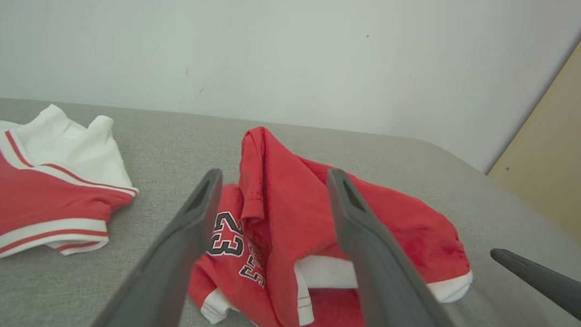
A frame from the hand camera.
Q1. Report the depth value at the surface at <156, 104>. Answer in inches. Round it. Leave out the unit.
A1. 20

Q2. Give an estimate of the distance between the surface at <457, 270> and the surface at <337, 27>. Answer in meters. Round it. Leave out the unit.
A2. 0.53

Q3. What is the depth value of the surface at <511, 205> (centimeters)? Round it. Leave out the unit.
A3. 48

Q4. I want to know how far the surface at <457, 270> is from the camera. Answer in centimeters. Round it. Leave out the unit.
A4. 23

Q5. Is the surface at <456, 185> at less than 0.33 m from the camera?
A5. no

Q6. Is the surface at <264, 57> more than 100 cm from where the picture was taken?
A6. no

